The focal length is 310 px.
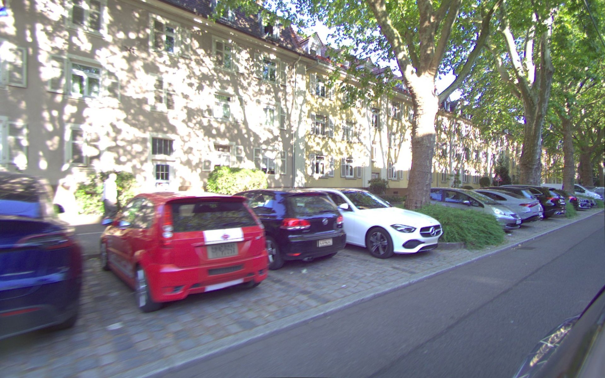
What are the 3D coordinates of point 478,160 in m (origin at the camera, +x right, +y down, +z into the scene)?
(25.25, -3.38, 43.76)

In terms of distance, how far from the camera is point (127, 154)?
1494 centimetres

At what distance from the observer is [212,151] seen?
17.7 m

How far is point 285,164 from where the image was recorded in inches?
831

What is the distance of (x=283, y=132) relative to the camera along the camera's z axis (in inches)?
832

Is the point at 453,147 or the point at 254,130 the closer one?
the point at 254,130

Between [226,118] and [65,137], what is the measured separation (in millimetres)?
7873

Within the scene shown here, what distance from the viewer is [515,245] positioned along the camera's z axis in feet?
28.7

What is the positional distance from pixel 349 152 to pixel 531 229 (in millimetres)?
15699

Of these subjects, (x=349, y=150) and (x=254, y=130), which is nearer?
(x=254, y=130)

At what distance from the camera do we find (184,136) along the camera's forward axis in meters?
16.7

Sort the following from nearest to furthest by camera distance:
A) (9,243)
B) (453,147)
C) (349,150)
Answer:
(9,243), (349,150), (453,147)

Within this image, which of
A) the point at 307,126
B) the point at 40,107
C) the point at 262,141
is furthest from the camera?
the point at 307,126

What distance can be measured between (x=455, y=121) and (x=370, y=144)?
17.4 metres

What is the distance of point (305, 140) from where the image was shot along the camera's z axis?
2242 cm

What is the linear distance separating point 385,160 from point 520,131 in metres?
25.6

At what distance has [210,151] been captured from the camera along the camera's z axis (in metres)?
17.7

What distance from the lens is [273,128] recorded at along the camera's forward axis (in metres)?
20.5

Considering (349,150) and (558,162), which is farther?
(558,162)

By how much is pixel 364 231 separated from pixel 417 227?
46.0 inches

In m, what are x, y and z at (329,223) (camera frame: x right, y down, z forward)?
(0.59, 0.68, 5.87)

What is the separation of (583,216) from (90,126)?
2436 centimetres

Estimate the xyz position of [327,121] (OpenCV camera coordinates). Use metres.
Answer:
(2.25, -4.74, 24.25)
